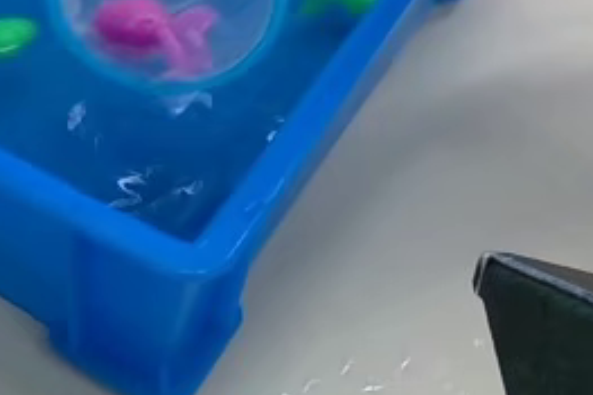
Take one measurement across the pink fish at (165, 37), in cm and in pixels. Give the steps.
Actual size ≈ 3.5 cm
Edge pixels: (96, 25), (205, 44)
Size in pixels = √((205 − 96)² + (44 − 25)²) = 111 px
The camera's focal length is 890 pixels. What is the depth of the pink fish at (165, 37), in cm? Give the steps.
Depth = focal length × actual size / size in pixels = 890 × 3.5 / 111 = 28.1 cm
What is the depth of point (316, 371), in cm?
26.1
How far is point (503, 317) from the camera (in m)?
0.094
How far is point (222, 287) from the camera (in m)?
0.220
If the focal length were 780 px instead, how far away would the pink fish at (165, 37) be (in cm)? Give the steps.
Depth = focal length × actual size / size in pixels = 780 × 3.5 / 111 = 24.6 cm
